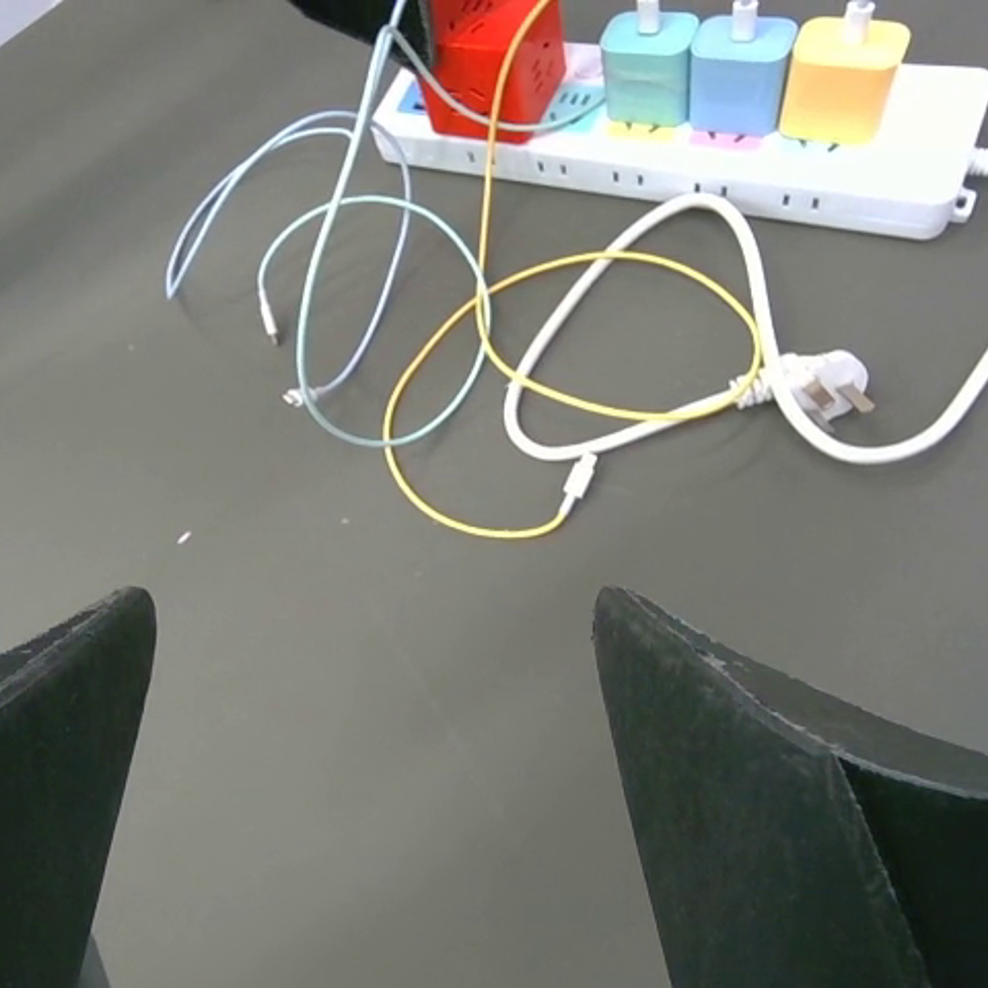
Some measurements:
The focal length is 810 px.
Which side of the red cube @ (478, 60), right or left from the camera's view, is farther from the white power strip @ (898, 186) for a hand to reach in? Left
If the white power strip @ (898, 186) swapped spots with whatever lies at the centre of the frame, would the white power strip @ (898, 186) head right or left? Left
